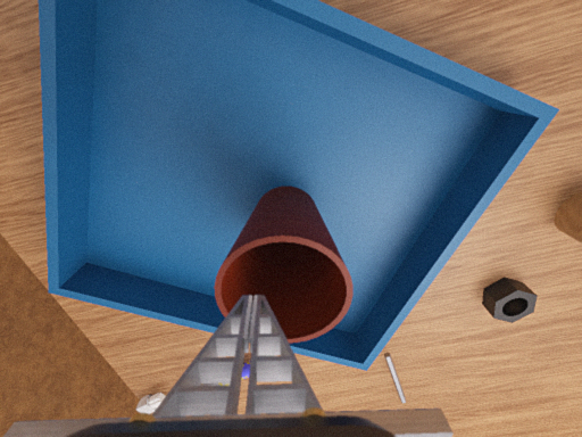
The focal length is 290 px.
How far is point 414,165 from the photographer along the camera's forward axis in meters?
0.196

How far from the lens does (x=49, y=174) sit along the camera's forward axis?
0.547ft

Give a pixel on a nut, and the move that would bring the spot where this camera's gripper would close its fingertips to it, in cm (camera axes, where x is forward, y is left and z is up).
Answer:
(504,294), offset (12.0, -18.9, -2.9)

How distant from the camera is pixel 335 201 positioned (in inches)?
8.20

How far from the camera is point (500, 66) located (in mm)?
171

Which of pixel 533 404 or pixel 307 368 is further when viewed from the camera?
pixel 533 404

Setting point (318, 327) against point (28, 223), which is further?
point (28, 223)

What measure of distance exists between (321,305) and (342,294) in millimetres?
21

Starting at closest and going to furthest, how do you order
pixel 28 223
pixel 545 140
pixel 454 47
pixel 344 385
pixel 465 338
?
pixel 454 47
pixel 545 140
pixel 28 223
pixel 465 338
pixel 344 385

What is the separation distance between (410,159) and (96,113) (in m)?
0.207

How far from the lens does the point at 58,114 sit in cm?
15.3

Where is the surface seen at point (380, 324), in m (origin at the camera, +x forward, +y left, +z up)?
(0.235, -0.074, -0.088)

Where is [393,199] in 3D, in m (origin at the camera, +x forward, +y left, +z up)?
(0.207, -0.075, 0.014)

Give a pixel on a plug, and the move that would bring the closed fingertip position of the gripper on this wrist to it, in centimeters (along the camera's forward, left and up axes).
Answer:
(150, 403), offset (19.6, 13.7, -16.7)

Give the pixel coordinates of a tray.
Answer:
[247, 125]

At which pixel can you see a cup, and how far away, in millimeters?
(288, 268), 194 millimeters

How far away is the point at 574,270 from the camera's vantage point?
24.0cm

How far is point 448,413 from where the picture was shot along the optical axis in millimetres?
334

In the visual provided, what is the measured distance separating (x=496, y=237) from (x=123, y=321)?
33.2 centimetres

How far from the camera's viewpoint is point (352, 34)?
0.135 meters

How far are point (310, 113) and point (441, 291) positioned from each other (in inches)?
7.50
